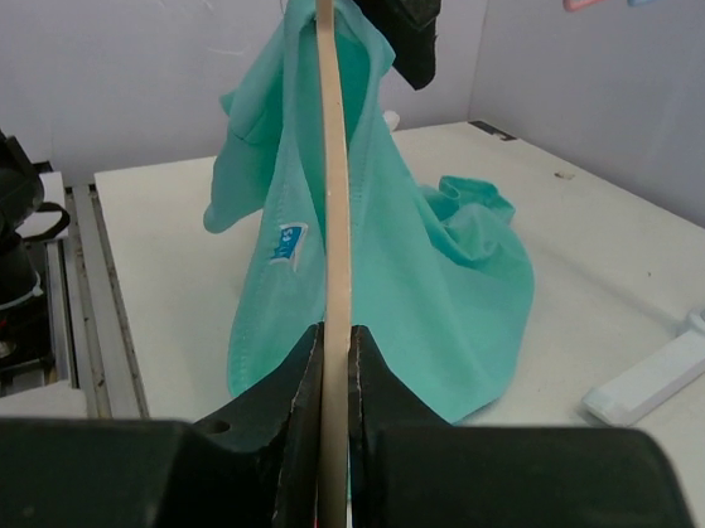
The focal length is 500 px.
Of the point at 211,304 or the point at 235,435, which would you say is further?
the point at 211,304

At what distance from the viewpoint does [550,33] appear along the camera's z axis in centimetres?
80.5

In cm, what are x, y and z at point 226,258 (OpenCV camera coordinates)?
(-13.7, -0.5, 53.9)

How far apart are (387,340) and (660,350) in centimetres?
24.5

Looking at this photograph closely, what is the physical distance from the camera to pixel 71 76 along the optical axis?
2.185 ft

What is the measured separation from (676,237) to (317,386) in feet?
2.191

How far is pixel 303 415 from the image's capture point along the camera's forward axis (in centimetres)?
8.7

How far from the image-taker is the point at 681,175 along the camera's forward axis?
678 mm

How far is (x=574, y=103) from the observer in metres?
0.798

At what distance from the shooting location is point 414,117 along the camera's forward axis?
3.117 ft

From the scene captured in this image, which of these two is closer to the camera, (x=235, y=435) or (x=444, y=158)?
(x=235, y=435)

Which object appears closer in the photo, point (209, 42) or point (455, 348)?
point (455, 348)

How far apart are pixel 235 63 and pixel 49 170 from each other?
1.013ft

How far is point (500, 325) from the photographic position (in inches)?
17.05

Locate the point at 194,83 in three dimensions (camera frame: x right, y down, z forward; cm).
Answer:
(-23.4, -26.7, 74.3)

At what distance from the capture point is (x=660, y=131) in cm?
69.1

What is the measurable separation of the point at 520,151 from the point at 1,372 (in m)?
0.782

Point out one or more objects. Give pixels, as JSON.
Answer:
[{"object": "t-shirt", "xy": [423, 264]}]
